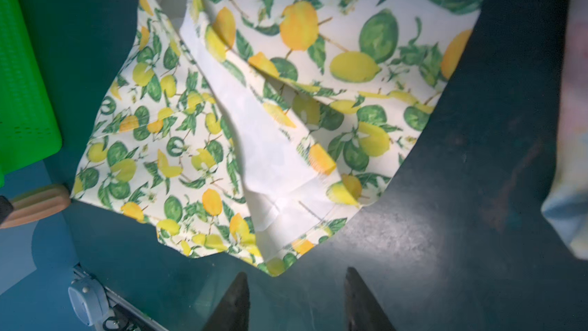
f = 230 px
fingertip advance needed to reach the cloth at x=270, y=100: 9 centimeters
